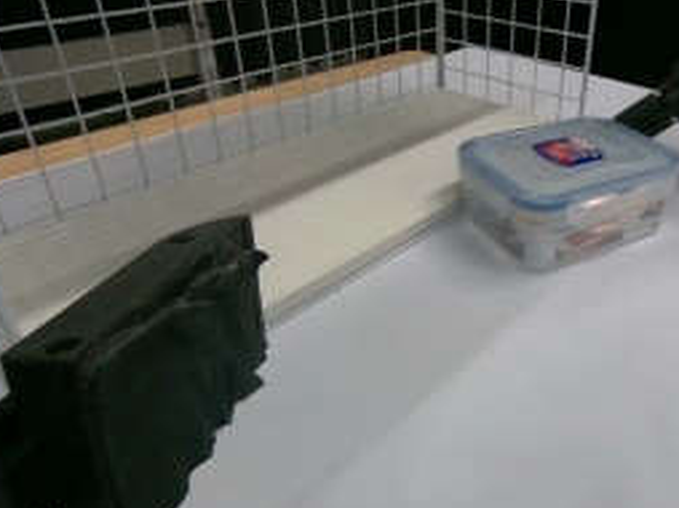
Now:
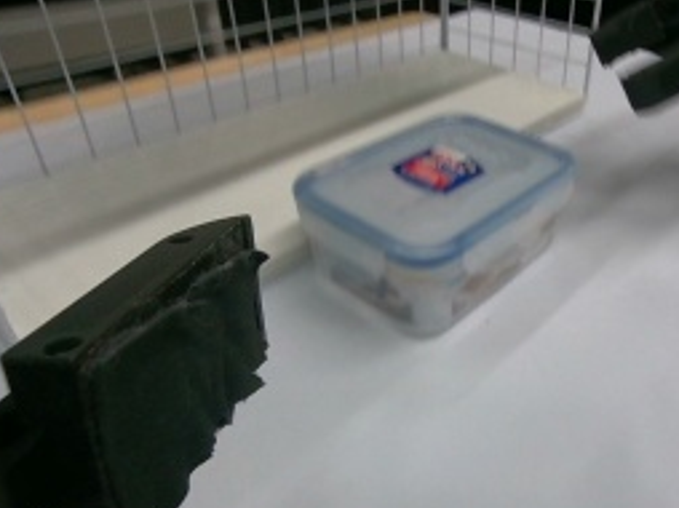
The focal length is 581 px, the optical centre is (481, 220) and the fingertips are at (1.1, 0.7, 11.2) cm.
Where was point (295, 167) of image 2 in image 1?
[302, 205]
